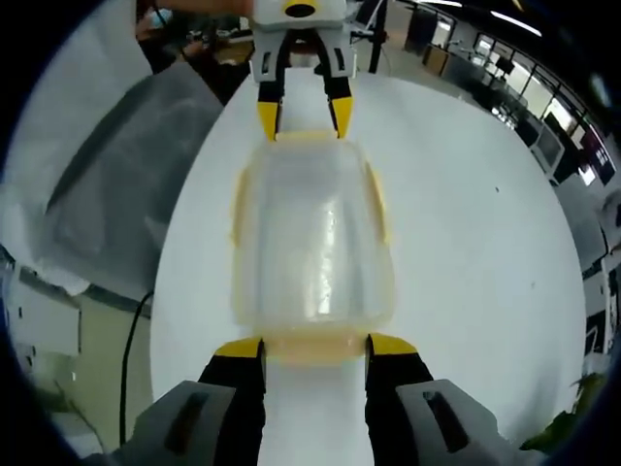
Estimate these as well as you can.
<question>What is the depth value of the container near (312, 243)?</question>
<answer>That's 196 millimetres.</answer>
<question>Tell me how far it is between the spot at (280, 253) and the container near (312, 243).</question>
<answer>Approximately 32 millimetres.</answer>
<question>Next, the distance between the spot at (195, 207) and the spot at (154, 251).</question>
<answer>~91 millimetres</answer>
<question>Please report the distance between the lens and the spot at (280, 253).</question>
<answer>The spot at (280, 253) sits about 191 millimetres away.</answer>
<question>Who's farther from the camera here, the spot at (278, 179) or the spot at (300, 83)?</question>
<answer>The more distant is the spot at (300, 83).</answer>
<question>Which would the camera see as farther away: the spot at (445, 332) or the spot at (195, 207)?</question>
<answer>The spot at (195, 207) is the farther one.</answer>
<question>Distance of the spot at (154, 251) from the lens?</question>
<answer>Maybe 229 millimetres.</answer>
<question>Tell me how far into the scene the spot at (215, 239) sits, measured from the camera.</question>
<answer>Estimated at 228 millimetres.</answer>
